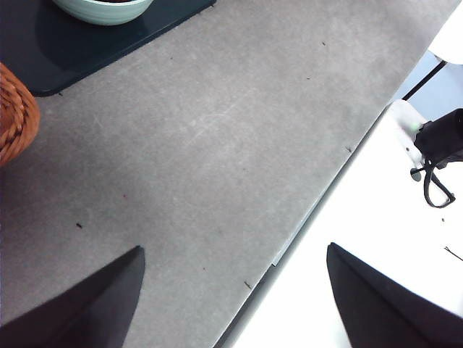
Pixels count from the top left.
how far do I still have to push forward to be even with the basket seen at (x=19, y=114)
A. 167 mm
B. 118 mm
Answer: B
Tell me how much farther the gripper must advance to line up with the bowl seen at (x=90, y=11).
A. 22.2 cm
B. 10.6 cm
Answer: A
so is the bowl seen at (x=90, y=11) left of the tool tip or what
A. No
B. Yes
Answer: B
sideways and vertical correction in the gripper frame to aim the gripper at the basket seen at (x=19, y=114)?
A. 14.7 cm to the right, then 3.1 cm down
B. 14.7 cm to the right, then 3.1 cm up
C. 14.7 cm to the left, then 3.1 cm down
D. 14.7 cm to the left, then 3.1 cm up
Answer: D
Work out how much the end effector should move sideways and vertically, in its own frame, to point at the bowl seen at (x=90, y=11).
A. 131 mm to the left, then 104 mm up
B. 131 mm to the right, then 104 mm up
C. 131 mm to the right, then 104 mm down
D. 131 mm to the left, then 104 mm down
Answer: A
